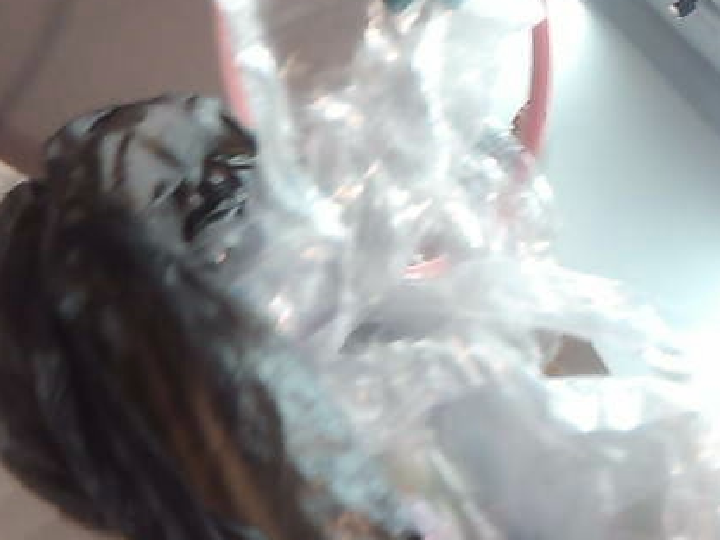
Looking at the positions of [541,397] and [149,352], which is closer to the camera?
[149,352]

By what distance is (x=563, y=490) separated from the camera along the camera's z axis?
0.171m

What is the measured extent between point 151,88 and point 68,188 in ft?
1.516

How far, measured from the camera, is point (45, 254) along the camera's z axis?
0.506ft

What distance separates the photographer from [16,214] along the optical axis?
16.8 centimetres

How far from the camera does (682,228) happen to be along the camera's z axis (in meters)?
4.612

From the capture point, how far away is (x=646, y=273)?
4584 millimetres

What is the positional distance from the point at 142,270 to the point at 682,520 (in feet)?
0.407

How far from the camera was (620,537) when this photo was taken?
16.8 centimetres

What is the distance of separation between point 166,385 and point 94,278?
0.089 ft

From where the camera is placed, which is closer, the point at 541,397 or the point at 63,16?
the point at 541,397

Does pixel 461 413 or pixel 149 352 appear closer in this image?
pixel 149 352

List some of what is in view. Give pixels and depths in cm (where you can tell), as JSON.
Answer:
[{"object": "ring lid", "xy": [541, 66]}, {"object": "black garbage bag", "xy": [120, 370], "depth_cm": 14.0}]

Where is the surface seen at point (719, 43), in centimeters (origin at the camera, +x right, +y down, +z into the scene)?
(210.3, -132.6, 461.9)

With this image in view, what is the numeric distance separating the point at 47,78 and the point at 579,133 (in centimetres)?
485.0

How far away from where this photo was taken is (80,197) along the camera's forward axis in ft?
0.531

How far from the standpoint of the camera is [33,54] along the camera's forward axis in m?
0.538

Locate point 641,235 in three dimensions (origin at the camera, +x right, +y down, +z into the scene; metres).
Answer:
(1.673, -0.206, 4.676)
